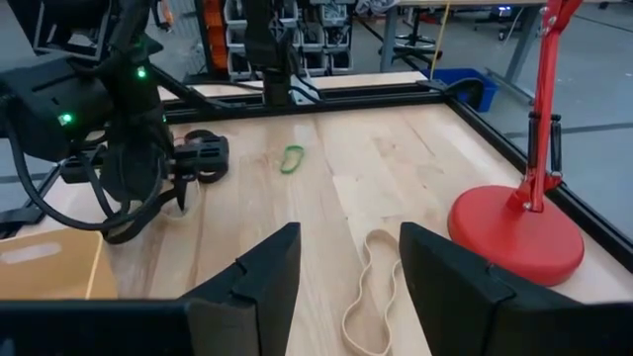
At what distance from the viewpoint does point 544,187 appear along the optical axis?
13.75 inches

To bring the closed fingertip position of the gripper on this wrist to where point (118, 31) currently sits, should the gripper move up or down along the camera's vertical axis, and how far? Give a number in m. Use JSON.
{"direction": "up", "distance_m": 0.142}

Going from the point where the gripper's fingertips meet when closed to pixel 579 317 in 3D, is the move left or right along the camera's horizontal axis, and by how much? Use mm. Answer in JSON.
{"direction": "right", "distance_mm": 23}

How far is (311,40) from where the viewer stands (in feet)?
6.95

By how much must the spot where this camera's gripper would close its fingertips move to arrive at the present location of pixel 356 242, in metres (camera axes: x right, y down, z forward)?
(0.036, 0.059, 0.282)

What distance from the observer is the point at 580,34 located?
4093 mm

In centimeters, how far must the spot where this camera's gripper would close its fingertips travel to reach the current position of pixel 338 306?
24.4

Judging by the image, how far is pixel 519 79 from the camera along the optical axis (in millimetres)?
2837

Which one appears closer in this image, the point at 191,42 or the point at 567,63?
the point at 191,42

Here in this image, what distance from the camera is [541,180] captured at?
1.143ft

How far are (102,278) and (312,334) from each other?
196mm

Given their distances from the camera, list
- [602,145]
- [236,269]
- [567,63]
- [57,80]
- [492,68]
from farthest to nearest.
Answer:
1. [567,63]
2. [492,68]
3. [602,145]
4. [57,80]
5. [236,269]

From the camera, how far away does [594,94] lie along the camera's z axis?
8.770ft

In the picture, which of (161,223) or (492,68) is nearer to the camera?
(161,223)

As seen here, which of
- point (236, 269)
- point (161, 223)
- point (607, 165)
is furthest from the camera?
point (607, 165)

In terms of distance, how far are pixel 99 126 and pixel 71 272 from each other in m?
0.16

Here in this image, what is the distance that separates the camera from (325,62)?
7.148ft

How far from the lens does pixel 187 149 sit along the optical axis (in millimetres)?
376

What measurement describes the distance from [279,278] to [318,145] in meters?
0.49

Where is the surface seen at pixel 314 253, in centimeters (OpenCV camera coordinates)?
(-0.5, 8.7, 37.8)

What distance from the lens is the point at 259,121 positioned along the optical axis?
62.1 cm

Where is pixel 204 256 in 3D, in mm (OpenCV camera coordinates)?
(-133, 90, 373)

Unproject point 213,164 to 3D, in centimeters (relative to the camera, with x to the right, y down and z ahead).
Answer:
(-12.2, -1.7, 37.0)

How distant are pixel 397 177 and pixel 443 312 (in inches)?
16.71

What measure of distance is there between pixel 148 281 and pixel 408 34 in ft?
11.91

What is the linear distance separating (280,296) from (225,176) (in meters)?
0.44

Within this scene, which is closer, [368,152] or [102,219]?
[102,219]
